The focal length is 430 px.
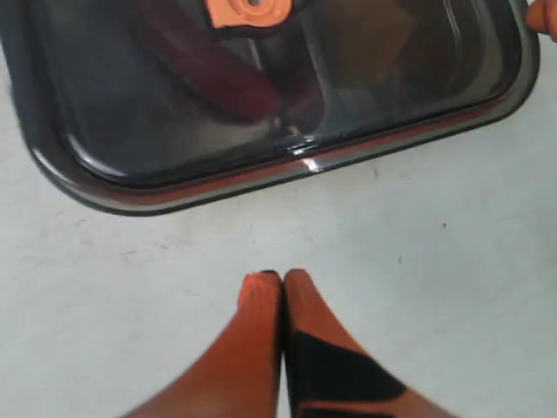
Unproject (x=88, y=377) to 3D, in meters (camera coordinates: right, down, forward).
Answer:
(-0.090, 0.090, 0.206)

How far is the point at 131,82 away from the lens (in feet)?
0.752

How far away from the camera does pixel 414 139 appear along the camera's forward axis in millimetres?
205

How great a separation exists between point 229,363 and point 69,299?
0.543 ft

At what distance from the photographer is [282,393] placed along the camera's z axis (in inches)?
9.12

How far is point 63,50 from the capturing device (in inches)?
8.70

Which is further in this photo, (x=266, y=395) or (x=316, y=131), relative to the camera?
(x=316, y=131)

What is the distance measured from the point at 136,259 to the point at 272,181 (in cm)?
8.9

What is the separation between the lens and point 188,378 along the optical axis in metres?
0.068

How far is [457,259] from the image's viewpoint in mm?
277

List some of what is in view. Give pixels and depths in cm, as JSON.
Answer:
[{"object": "sausage", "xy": [218, 73], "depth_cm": 22.7}]

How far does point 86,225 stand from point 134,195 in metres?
0.067

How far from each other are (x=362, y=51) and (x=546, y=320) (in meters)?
0.221

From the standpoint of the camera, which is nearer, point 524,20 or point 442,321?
point 524,20

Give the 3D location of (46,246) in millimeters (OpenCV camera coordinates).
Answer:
(-111, 28, 209)

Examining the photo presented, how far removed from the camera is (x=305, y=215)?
0.251 m

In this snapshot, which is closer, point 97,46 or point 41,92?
point 41,92

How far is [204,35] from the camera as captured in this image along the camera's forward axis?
0.224 m
